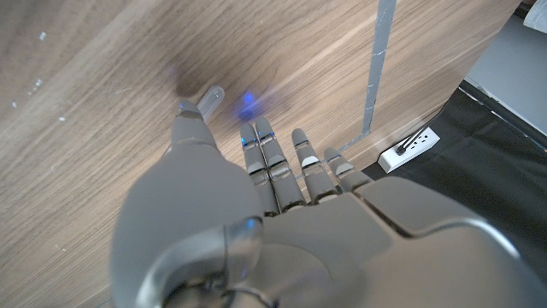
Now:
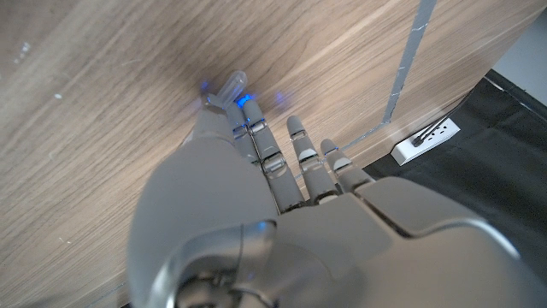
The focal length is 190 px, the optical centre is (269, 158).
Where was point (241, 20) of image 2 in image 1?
[216, 54]
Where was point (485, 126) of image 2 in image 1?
[463, 135]
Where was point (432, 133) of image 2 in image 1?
[415, 142]
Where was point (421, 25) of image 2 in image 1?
[381, 50]
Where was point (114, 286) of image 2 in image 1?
[107, 296]
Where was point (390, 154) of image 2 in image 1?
[376, 162]
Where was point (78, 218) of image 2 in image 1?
[74, 226]
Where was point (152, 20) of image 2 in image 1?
[141, 58]
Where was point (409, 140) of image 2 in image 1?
[394, 149]
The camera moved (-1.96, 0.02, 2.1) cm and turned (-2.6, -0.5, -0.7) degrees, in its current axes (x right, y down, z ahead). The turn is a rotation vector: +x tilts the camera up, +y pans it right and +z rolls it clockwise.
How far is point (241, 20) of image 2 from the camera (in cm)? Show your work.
Same point in image 1: (216, 54)
Lens distortion: small, but non-square pixels can throw off triangulation
Depth by eye ≈ 11.4 cm
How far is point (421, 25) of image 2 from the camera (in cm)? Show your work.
Same point in image 1: (381, 50)
Lens distortion: small, but non-square pixels can throw off triangulation
Depth by eye ≈ 18.1 cm
